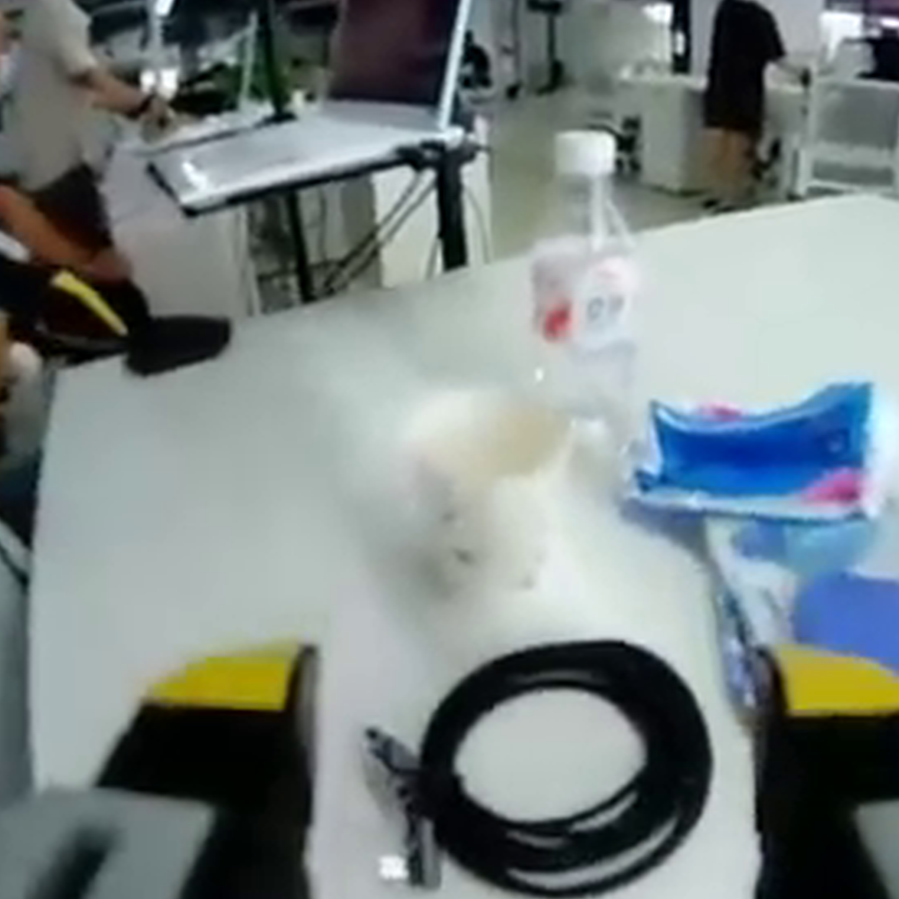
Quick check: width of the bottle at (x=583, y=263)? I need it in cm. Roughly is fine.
~6 cm.
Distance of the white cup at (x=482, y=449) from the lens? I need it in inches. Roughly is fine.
~11 in.
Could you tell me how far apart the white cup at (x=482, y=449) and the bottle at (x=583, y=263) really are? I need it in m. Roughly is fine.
~0.13 m.
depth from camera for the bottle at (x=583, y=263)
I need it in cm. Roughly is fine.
~36 cm.
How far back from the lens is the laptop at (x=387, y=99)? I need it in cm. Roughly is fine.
~68 cm.
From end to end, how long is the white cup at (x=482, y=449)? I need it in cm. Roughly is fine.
~9 cm.
